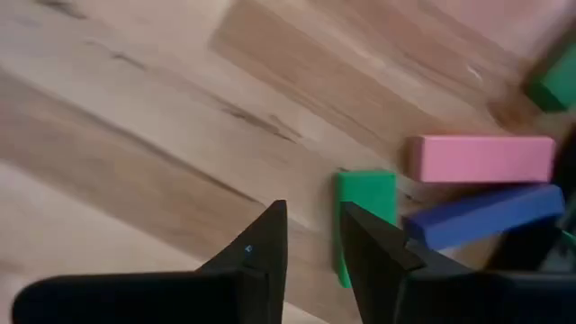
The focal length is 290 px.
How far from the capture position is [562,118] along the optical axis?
17.2 cm

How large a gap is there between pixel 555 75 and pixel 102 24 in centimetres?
23.2

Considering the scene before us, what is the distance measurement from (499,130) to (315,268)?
133 mm

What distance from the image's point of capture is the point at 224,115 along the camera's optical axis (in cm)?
15.1

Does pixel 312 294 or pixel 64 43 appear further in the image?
pixel 312 294

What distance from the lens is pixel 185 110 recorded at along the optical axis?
14.8cm

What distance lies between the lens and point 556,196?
0.508 ft

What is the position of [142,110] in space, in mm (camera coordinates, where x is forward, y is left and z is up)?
(146, 76, 27)

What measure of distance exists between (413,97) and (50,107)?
0.604 feet

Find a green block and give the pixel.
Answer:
(365,202)

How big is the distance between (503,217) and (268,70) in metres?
0.143

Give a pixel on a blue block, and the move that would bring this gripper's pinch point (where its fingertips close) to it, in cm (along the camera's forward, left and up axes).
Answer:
[482,216], offset (4.1, -8.6, -0.8)

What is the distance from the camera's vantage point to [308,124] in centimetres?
15.6

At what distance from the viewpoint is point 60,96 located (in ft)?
0.460

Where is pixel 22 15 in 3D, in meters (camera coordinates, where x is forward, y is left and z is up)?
(0.134, 0.125, 0.068)

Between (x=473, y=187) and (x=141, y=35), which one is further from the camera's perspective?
(x=473, y=187)

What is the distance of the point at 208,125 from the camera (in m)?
0.150

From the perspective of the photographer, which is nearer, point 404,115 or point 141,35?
point 141,35

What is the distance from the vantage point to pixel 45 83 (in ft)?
0.455
